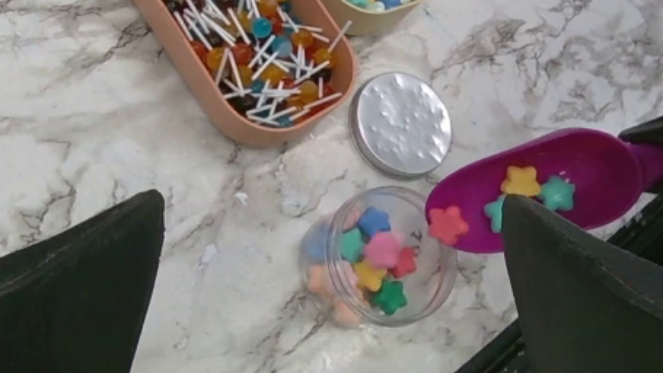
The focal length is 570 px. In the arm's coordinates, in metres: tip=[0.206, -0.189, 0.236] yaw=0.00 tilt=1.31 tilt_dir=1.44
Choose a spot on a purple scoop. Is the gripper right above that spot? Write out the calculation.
Purple scoop: at (612, 171)
Going straight down, the gripper lands at: (190, 304)
Error right in the image ~ 0.202 m
Error up in the image ~ 0.066 m
Image right, in the arm's axes = (cos(yaw), sin(yaw)) = (cos(0.00), sin(0.00)) = (1.000, 0.000)
Image up, in the arm's axes = (-sin(yaw), cos(yaw)) = (0.000, 1.000)
Move = error right * image right + error up * image up = 0.202 * (1.000, 0.000) + 0.066 * (0.000, 1.000) = (0.202, 0.066) m
Target = tip + move = (0.206, -0.189) + (0.202, 0.066) = (0.408, -0.123) m
Distance to move = sqrt(0.202**2 + 0.066**2) = 0.213 m
Lined up (within 0.02 m)? 0.213 >= 0.02, so no
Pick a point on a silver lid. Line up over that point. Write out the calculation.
Silver lid: at (399, 120)
Going straight down, the gripper lands at: (190, 304)
Error right in the image ~ 0.139 m
Error up in the image ~ 0.140 m
Image right, in the arm's axes = (cos(yaw), sin(yaw)) = (cos(0.00), sin(0.00)) = (1.000, 0.000)
Image up, in the arm's axes = (-sin(yaw), cos(yaw)) = (0.000, 1.000)
Move = error right * image right + error up * image up = 0.139 * (1.000, 0.000) + 0.140 * (0.000, 1.000) = (0.139, 0.140) m
Target = tip + move = (0.206, -0.189) + (0.139, 0.140) = (0.345, -0.049) m
Distance to move = sqrt(0.139**2 + 0.140**2) = 0.197 m
Already lined up (within 0.02 m)? 0.197 >= 0.02, so no
